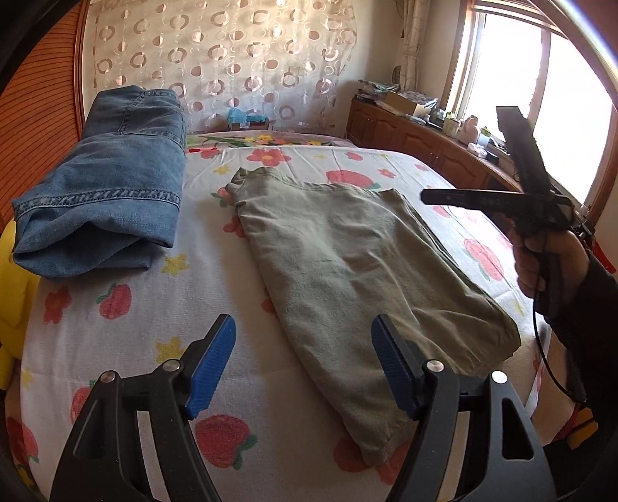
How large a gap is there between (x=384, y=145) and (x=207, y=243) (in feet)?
6.013

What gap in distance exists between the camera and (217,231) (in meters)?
0.208

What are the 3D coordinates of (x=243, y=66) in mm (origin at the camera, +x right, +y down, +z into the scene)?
(-450, -1474, 1343)

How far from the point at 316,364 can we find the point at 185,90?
1.987m

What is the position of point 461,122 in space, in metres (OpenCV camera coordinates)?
(1.141, -0.985, 1.224)

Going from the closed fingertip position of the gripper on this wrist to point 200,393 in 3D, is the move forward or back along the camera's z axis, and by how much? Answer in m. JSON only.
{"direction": "back", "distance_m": 0.063}

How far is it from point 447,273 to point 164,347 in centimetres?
23.3

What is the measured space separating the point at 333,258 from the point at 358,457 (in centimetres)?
14.6

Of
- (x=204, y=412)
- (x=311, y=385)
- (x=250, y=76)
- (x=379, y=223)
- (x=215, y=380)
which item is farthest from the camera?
(x=250, y=76)

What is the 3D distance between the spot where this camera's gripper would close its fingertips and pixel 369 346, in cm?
4.8

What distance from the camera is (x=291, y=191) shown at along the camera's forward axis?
0.811 feet

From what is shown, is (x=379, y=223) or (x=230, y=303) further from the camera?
(x=379, y=223)

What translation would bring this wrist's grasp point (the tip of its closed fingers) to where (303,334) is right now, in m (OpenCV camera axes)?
(0.001, 0.011, 0.013)

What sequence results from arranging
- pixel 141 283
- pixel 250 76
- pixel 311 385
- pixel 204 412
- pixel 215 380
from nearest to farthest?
pixel 215 380
pixel 204 412
pixel 311 385
pixel 141 283
pixel 250 76

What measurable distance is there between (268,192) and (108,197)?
0.154 m

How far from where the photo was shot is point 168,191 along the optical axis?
0.559ft

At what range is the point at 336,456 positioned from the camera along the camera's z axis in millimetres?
98

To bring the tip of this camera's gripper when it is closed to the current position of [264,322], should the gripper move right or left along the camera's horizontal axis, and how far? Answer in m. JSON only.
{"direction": "left", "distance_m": 0.025}

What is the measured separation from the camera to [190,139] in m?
1.053

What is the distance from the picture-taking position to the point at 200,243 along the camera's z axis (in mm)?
195

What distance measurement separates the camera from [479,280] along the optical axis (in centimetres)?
21.7

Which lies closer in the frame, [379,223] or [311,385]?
[311,385]

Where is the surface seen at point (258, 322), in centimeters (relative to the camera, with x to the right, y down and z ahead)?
(-2.9, 4.1, 15.3)

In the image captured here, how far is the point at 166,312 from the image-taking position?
14.5cm

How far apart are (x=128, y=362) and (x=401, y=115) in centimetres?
192.0

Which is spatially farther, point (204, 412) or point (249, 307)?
point (249, 307)

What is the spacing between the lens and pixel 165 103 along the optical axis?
21.7cm
